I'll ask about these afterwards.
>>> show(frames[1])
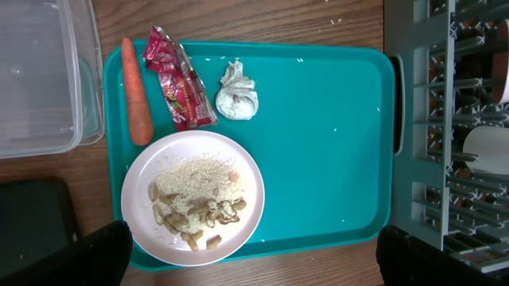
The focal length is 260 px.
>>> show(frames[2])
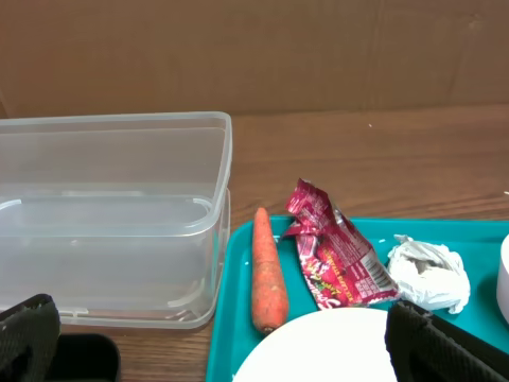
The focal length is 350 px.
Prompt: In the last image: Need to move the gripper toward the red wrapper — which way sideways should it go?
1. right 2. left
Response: 1

